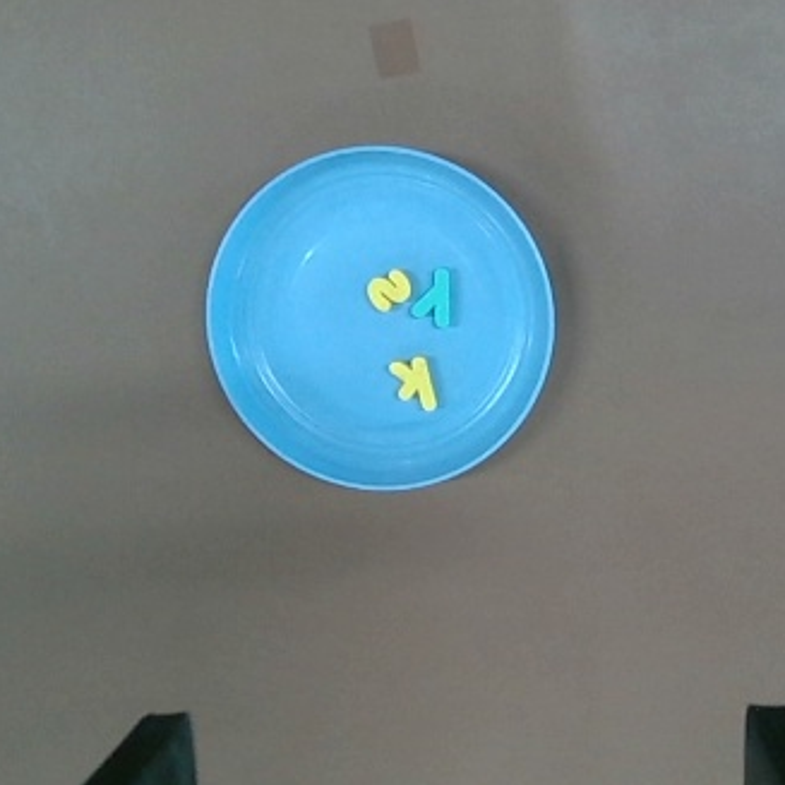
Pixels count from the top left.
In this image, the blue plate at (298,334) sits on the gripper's left.
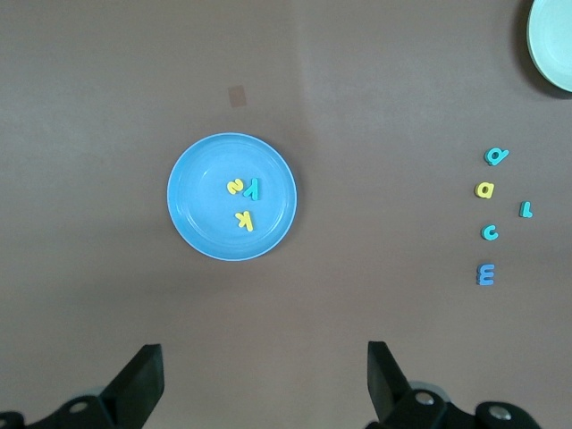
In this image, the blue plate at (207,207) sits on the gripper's left.
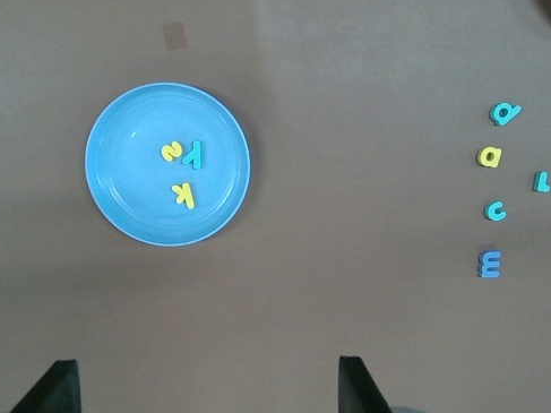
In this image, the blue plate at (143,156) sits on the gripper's left.
